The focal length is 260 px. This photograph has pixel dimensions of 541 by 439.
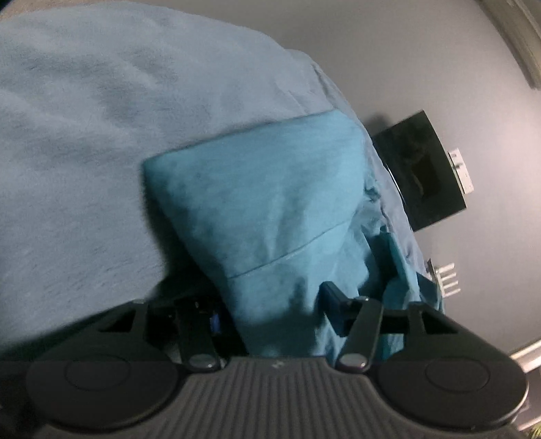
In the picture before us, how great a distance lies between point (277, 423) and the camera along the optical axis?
0.139 ft

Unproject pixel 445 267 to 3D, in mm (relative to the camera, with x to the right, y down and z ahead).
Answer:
(1452, 389, 1758)

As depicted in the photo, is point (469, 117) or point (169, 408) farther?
point (469, 117)

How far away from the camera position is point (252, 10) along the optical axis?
137.1 cm

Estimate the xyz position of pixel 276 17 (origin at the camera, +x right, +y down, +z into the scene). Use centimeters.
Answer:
(4.1, -157.1, 155.4)

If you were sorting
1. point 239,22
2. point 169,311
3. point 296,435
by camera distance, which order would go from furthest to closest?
point 239,22
point 169,311
point 296,435

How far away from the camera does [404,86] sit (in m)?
1.651

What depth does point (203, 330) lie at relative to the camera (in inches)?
3.02

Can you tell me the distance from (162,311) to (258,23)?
211.7cm

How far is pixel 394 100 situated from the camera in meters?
1.709

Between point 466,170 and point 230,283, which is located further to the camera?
point 466,170

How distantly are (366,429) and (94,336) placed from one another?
0.261 ft

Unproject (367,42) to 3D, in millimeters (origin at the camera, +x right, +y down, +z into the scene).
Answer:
(799, -1487, 1665)

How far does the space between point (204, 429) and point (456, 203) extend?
2.032 metres

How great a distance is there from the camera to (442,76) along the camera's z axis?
1.489m

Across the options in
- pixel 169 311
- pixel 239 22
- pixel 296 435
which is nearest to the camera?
pixel 296 435

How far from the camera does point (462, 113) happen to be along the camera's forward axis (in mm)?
1489

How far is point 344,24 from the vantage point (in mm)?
1684

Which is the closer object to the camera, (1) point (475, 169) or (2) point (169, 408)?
(2) point (169, 408)

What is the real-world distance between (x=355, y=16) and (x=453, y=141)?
134.8 cm

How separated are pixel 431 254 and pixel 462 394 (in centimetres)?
219.7

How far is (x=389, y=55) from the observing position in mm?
1631

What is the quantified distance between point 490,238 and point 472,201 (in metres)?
0.363
